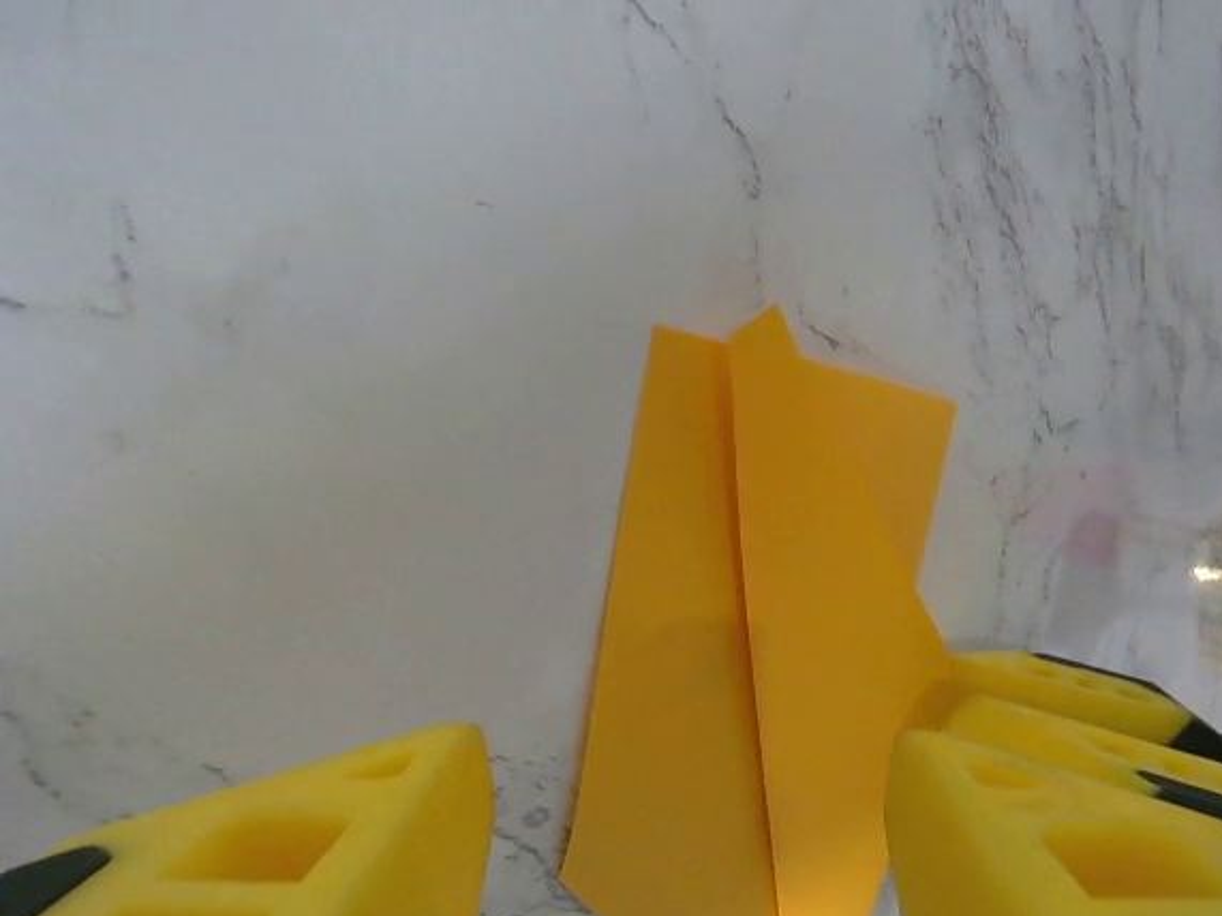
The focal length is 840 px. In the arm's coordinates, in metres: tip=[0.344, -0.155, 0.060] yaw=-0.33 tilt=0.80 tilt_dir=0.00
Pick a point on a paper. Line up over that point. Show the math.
Paper: at (792, 600)
Going straight down, the gripper lands at: (469, 635)
Offset right in the picture ≈ 0.071 m
Offset up in the picture ≈ -0.012 m, ignoring height (the point only appears above the landing spot because of the viewpoint)
Picture right, in the arm's axes = (cos(yaw), sin(yaw)) = (cos(-0.33), sin(-0.33)) = (0.946, -0.324)
Picture up, in the arm's axes = (-sin(yaw), cos(yaw)) = (0.324, 0.946)
Move = offset right × picture right + offset up × picture up = 0.071 × (0.946, -0.324) + (-0.012) × (0.324, 0.946) = (0.063, -0.034) m
New position = tip + move = (0.344, -0.155) + (0.063, -0.034) = (0.407, -0.189) m
Distance to move = √(0.063² + (-0.034)²) = 0.072 m
Lined up already (within 0.02 m)? 0.072 ≥ 0.02, so no
